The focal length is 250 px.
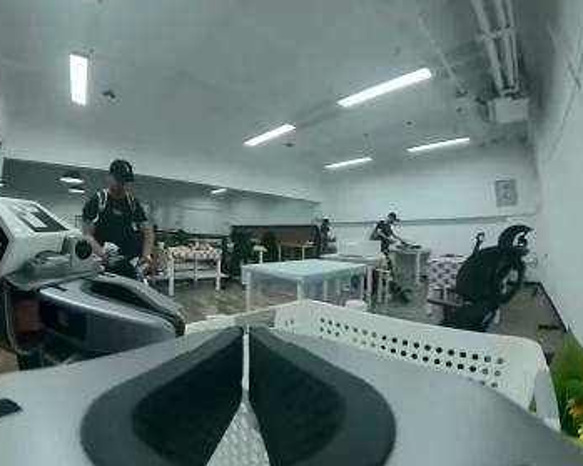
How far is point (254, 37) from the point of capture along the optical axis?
2809 mm

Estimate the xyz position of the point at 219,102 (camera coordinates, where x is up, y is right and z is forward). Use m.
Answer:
(2.598, -1.377, 4.475)

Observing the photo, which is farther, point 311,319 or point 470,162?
point 470,162

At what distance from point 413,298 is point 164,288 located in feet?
14.842

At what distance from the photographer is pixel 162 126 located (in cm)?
460.9

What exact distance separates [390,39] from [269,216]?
4.529 metres

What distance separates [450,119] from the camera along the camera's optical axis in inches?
187.11

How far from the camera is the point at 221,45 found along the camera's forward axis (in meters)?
2.906

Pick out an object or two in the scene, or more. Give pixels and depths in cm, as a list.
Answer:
- basket (425, 348): 33.7 cm

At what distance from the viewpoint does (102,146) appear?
3860 mm

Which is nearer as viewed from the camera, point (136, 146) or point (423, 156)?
point (136, 146)

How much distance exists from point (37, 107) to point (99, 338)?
5716mm

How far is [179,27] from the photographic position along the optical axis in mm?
2439

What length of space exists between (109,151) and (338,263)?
181.41 inches

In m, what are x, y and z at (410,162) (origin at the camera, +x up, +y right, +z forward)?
(1.662, 2.977, 5.996)

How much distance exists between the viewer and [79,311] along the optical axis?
13.2 centimetres

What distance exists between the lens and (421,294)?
4768mm

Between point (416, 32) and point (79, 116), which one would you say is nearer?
point (416, 32)
